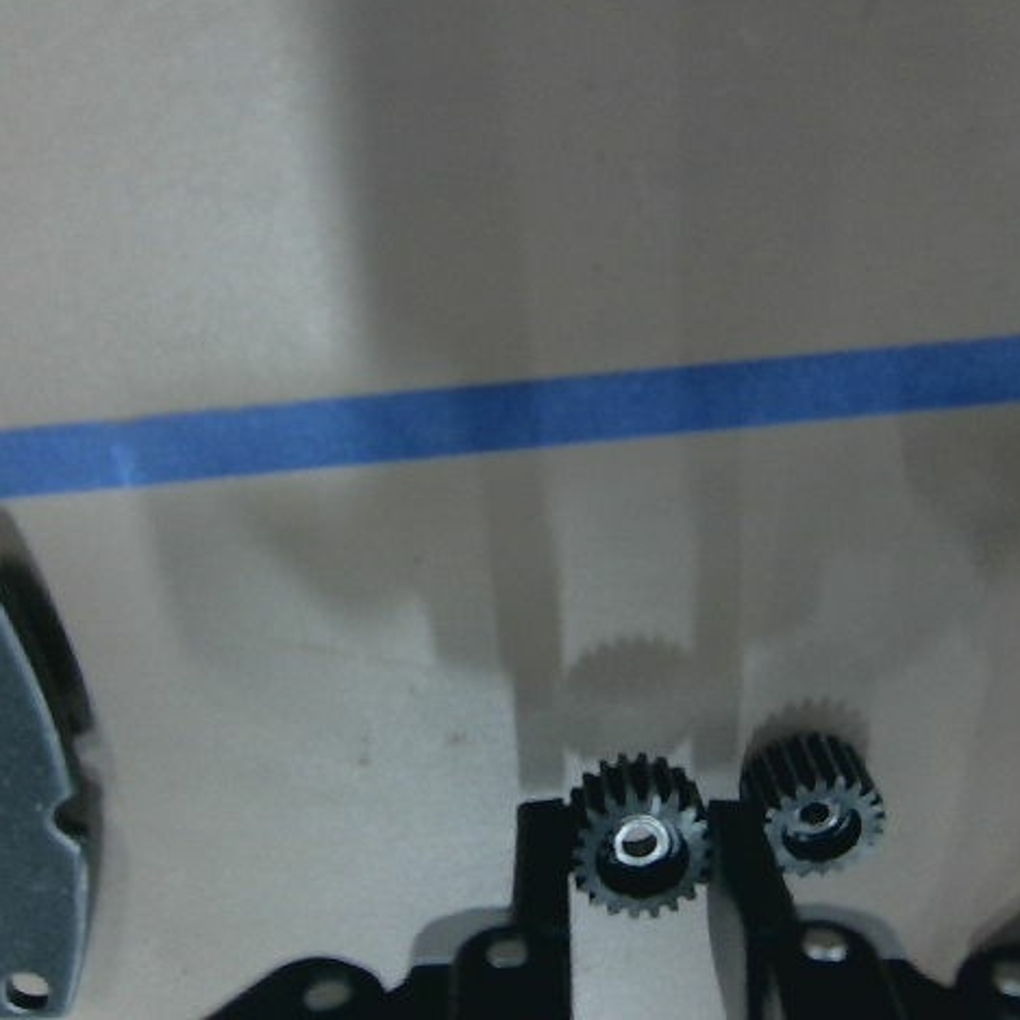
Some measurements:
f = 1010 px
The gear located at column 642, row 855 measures 2.0 centimetres across.
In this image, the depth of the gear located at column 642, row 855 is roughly 15.6 centimetres.
